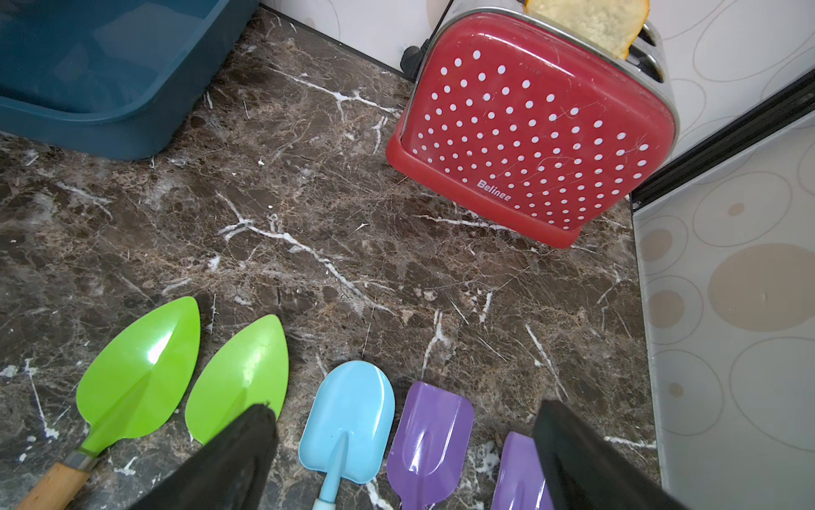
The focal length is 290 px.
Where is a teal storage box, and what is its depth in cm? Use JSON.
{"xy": [88, 128], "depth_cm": 23.6}
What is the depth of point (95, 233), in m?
0.264
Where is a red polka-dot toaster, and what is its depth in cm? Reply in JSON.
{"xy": [529, 140], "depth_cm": 28.1}
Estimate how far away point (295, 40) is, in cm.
42.8
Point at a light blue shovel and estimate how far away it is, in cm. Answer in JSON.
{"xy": [352, 410], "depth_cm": 25.5}
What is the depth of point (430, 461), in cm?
25.5
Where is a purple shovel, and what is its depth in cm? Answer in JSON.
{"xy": [429, 429], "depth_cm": 25.9}
